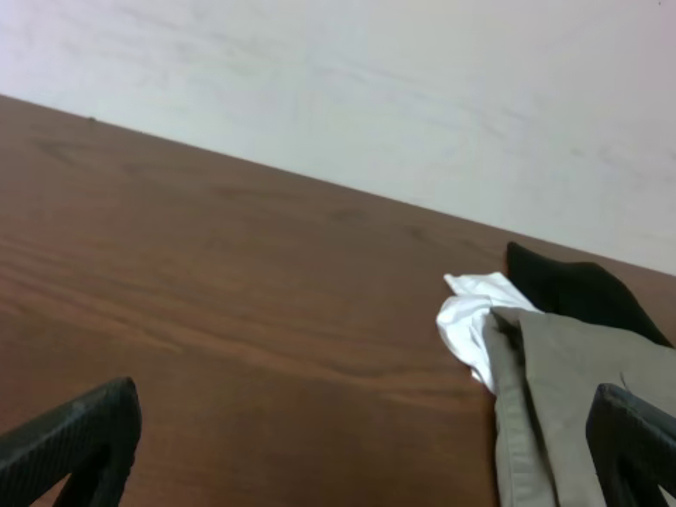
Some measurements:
Measure how far the spot at pixel (314, 52) and the spot at pixel (385, 107) are from each other. (Unit: meters) No need to be exact. -> 0.11
Estimate the distance between the camera and the spot at pixel (452, 252). (Unit: meters) No need to be exact. -> 0.54
Measured from the camera, is the spot at pixel (628, 448) farther than the spot at pixel (226, 440)? -> No.
What's the 3D distance the spot at pixel (117, 90) to the spot at pixel (226, 440)? (Unit: meters) No need to be exact. -> 0.49
How far does the spot at pixel (385, 107) lie from the point of view of this shot? (Unit: meters) No need to be exact. -> 0.56
Can you estimate how far the spot at pixel (652, 90) is from the spot at pixel (628, 448)? (Unit: meters) No need to be exact. -> 0.60
what is distance of the spot at pixel (652, 90) to the camera
(Unit: meters) No need to be exact. -> 0.52
How far off is the spot at pixel (314, 52) from whoever took this picture? (Unit: meters) No need to be exact. -> 0.54
